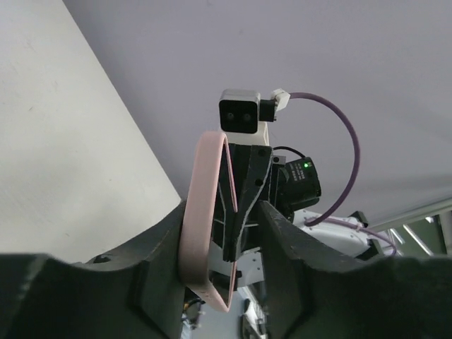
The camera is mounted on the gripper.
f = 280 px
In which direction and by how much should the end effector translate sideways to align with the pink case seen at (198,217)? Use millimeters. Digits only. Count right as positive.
-10
